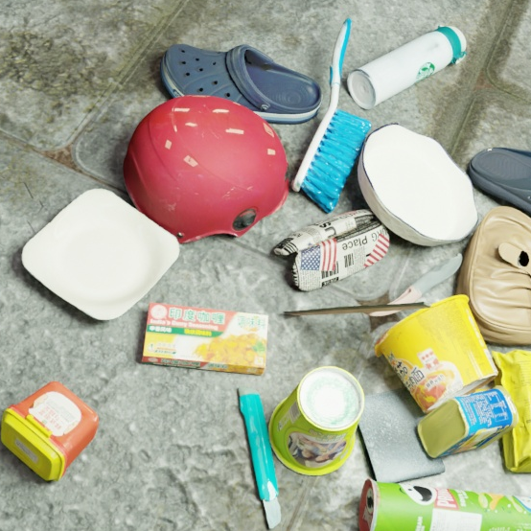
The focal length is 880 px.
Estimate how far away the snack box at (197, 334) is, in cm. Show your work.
Edges: (144, 332), (266, 345)
Real size across the line of sight ≈ 15.8 cm
Size in pixels = sqrt((266 - 144)^2 + (345 - 332)^2) = 123 px
Distance = focal length * real size / size in pixels = 880 * 15.8 / 123 = 113.0 cm
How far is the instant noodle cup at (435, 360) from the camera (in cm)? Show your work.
Edges: (376, 354), (470, 307)
Real size across the line of sight ≈ 13.6 cm
Size in pixels = sqrt((470 - 376)^2 + (354 - 307)^2) = 105 px
Distance = focal length * real size / size in pixels = 880 * 13.6 / 105 = 114.0 cm
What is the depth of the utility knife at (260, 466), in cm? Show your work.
Edges: (247, 389), (276, 525)
Real size across the line of sight ≈ 17.0 cm
Size in pixels = sqrt((276 - 247)^2 + (525 - 389)^2) = 139 px
Distance = focal length * real size / size in pixels = 880 * 17.0 / 139 = 107.6 cm
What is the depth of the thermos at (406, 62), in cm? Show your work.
Edges: (350, 96), (465, 37)
Real size across the line of sight ≈ 21.2 cm
Size in pixels = sqrt((465 - 350)^2 + (96 - 37)^2) = 129 px
Distance = focal length * real size / size in pixels = 880 * 21.2 / 129 = 144.6 cm
